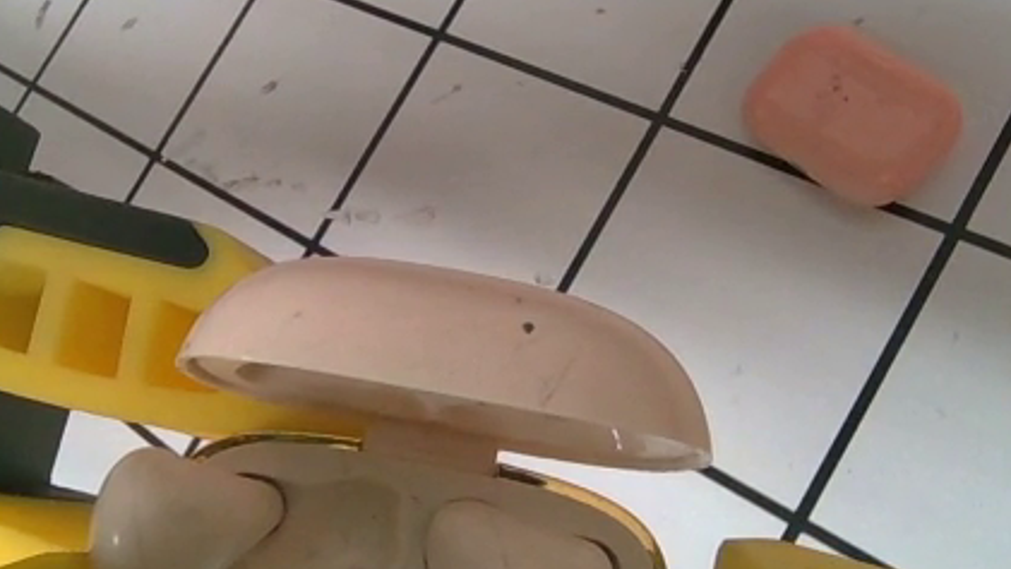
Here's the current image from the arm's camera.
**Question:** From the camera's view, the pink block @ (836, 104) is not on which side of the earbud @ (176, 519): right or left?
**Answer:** Left.

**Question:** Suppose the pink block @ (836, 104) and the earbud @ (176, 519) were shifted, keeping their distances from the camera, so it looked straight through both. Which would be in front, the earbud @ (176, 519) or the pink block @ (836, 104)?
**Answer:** The earbud.

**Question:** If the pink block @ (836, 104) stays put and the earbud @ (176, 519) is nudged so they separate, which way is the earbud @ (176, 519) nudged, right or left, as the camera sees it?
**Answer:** Left.

